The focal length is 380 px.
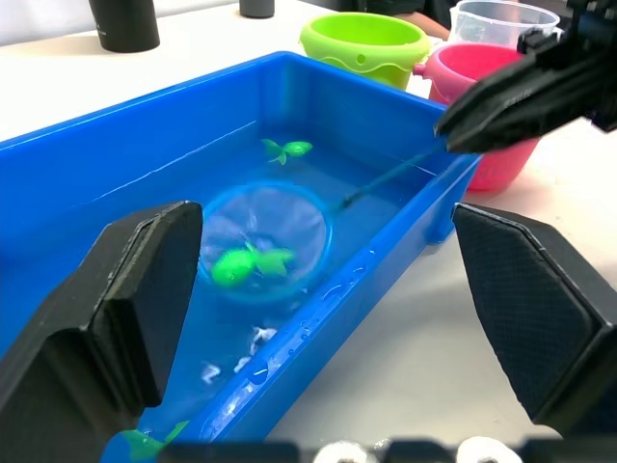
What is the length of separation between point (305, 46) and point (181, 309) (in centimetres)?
29.8

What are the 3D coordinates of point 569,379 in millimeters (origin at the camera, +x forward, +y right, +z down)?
(61, 44, 25)

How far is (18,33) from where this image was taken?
0.533m

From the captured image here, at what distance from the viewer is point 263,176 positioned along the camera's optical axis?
0.299 metres

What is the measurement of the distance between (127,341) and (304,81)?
29.0 cm

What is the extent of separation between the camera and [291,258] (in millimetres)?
216

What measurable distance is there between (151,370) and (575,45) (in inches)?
8.02

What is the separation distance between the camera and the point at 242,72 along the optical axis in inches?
11.55

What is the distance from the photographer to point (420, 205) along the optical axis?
0.549 ft

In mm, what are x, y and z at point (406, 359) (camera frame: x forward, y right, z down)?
(195, 54, 67)

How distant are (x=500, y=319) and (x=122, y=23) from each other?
1.873 ft

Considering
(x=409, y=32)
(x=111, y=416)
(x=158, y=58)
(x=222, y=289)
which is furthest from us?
(x=158, y=58)

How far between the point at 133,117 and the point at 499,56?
0.305 metres

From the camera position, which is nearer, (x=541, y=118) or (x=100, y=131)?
(x=541, y=118)

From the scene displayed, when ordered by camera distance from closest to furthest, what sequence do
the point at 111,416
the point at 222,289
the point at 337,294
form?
the point at 111,416 < the point at 337,294 < the point at 222,289

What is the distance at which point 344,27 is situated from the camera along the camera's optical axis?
0.376m

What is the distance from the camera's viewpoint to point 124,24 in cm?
49.2

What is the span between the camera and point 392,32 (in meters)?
0.378

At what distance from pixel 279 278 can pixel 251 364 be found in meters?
0.095

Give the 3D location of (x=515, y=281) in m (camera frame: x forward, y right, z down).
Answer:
(0.073, 0.042, 0.010)

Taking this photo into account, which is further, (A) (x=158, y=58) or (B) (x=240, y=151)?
(A) (x=158, y=58)

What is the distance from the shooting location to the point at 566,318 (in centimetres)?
6.1

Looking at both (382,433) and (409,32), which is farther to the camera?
(409,32)
